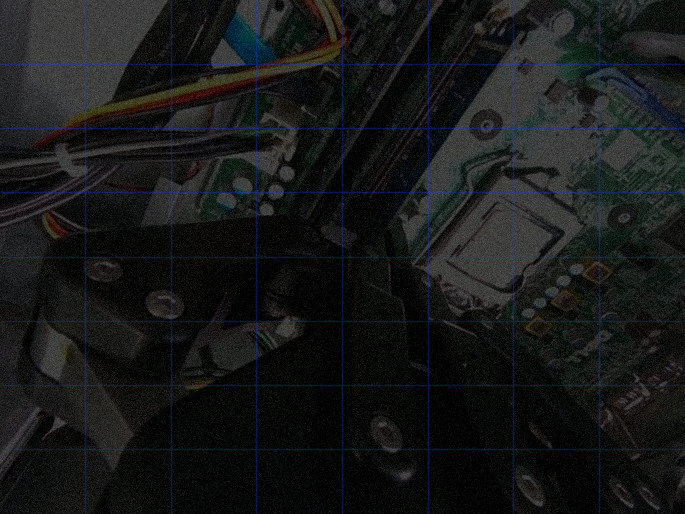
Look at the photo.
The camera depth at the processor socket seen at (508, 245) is 179 millimeters.
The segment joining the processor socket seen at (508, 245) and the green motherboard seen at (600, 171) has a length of 45 millimeters.
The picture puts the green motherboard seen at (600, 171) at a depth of 166 millimeters.
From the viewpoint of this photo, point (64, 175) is 118 millimeters away.
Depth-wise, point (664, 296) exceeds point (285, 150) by 54 millimeters.
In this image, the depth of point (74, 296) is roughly 67 millimeters.
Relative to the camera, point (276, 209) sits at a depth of 169 millimeters.
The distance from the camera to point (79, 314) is 68 millimeters.
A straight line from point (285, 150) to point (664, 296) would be 188 millimeters long.
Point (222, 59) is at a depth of 149 millimeters.
